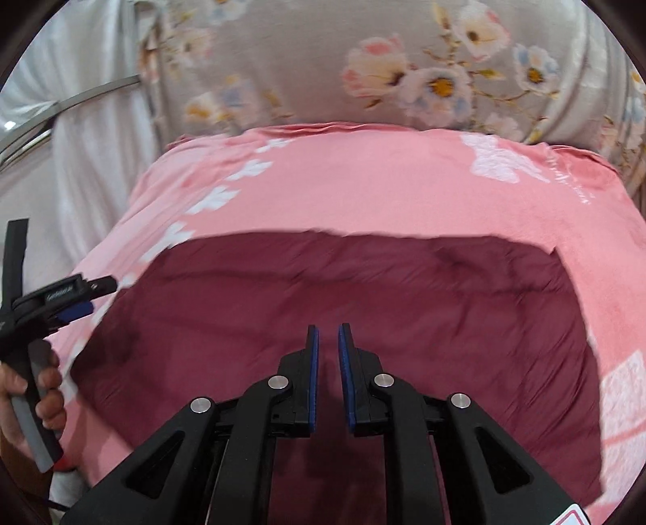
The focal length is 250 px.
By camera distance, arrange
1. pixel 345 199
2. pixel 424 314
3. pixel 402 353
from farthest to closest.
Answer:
pixel 345 199 > pixel 424 314 > pixel 402 353

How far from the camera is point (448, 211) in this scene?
1.078 feet

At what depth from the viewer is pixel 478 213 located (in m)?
0.31

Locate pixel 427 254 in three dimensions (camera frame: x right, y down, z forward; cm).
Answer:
(10.1, -1.7, 23.0)

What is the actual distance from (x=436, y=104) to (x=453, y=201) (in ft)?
1.33

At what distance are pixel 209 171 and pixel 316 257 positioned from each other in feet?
1.78

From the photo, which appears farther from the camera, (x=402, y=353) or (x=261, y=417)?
(x=402, y=353)

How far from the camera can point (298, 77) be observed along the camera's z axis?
0.53 meters

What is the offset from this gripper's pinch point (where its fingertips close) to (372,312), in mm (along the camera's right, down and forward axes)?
(36, -5, 58)

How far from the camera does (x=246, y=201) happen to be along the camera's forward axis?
0.46 m

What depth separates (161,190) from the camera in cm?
57.4

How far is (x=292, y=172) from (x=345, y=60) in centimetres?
34.2

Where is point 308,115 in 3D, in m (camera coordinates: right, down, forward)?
(-0.049, -0.471, 0.648)

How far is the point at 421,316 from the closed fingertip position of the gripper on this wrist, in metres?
0.09

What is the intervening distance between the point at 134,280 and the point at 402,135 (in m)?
0.68

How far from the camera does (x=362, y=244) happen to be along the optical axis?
245mm

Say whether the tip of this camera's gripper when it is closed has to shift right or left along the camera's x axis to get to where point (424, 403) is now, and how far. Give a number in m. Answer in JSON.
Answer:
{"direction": "right", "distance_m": 0.030}

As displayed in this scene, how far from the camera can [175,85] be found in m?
0.55

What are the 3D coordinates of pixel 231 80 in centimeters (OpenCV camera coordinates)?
(-28.7, -58.9, 56.6)

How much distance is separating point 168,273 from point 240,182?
14.08 inches

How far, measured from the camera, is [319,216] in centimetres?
37.2

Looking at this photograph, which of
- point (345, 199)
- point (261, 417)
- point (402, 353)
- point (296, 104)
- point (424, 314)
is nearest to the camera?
point (261, 417)

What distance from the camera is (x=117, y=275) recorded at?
0.36 m

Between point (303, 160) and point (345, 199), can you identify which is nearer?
point (345, 199)

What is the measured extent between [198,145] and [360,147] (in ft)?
1.71

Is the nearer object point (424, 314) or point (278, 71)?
point (424, 314)

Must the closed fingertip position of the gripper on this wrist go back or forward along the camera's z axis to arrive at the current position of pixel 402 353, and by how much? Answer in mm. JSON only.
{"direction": "forward", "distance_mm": 30}
